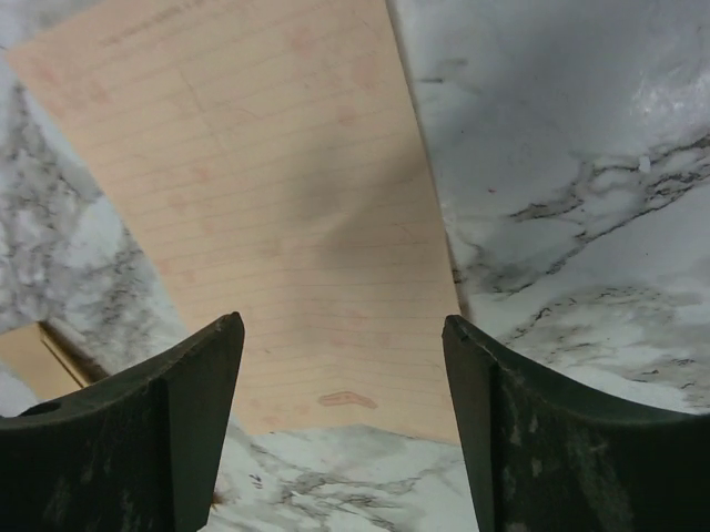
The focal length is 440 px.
Q: When you look at this picture and think about how far things are from the camera, which would you say is nearer, the surface at [646, 111] or the surface at [213, 144]? Answer in a sentence.
A: Looking at the surface at [646, 111] and the surface at [213, 144], the camera sits closer to the surface at [646, 111].
Q: When you look at this picture and think about how far things are from the camera, which would you say is nearer, the surface at [111, 391] or the surface at [220, 433]? Answer in a sentence.
A: Looking at the surface at [111, 391] and the surface at [220, 433], the camera sits closer to the surface at [111, 391].
Q: When you look at this picture and think about how far things are from the camera, which would you say is nearer, the surface at [129, 246] or the surface at [660, 282]? Answer in a sentence.
A: Looking at the surface at [129, 246] and the surface at [660, 282], the camera sits closer to the surface at [660, 282].
